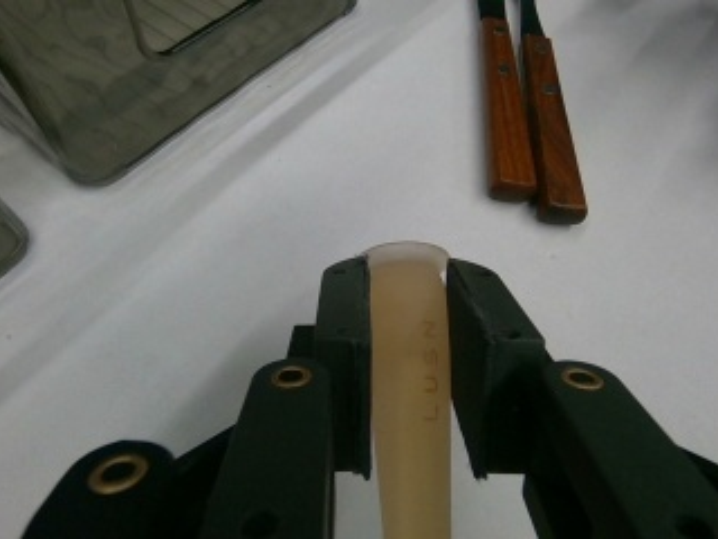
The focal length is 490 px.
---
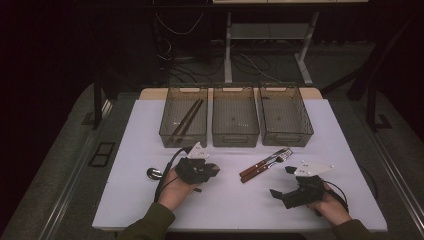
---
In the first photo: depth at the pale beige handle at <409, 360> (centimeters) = 9
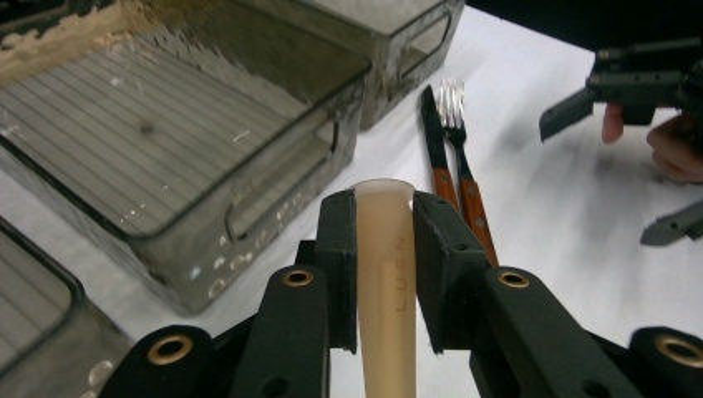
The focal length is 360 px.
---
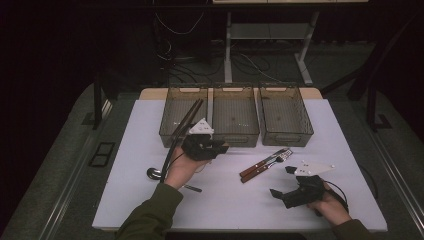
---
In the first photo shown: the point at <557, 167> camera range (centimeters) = 17
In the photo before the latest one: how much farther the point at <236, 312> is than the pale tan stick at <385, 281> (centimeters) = 10
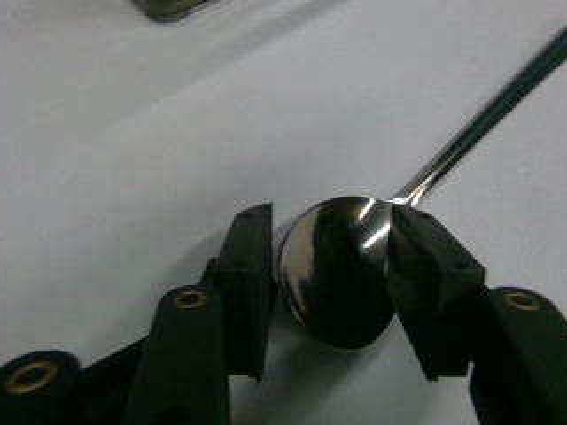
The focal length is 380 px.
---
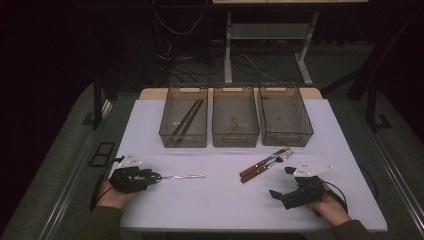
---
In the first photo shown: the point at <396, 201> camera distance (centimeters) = 17
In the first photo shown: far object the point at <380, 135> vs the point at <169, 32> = point at <380, 135>
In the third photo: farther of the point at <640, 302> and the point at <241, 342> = point at <640, 302>
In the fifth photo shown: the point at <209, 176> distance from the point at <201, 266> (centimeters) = 3
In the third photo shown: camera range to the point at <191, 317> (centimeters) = 18
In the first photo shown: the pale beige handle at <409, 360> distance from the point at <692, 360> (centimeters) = 11
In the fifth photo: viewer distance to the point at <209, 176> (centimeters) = 12
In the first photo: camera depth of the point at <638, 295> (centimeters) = 16
